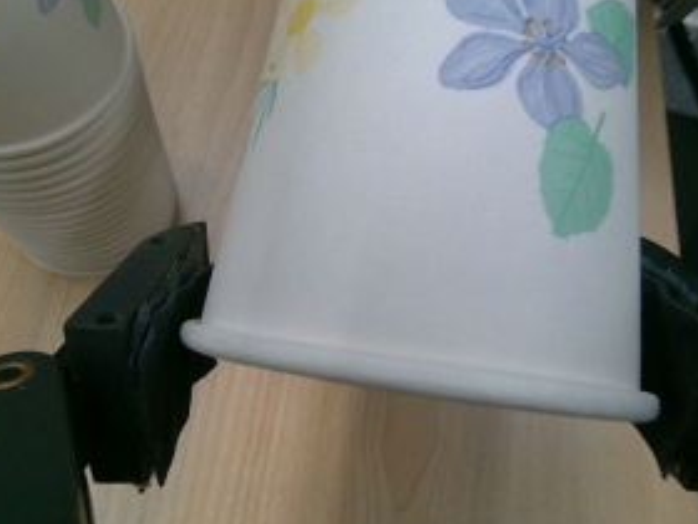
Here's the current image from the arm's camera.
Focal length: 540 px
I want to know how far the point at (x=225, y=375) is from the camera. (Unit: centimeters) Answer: Roughly 22.1 centimeters.
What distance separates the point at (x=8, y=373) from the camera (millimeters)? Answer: Roughly 68 millimeters.
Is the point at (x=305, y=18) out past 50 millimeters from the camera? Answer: Yes.
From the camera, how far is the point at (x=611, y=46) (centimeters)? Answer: Roughly 7.4 centimeters.
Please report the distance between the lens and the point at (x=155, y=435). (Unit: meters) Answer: Roughly 0.077 meters.
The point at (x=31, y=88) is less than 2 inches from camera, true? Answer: No.
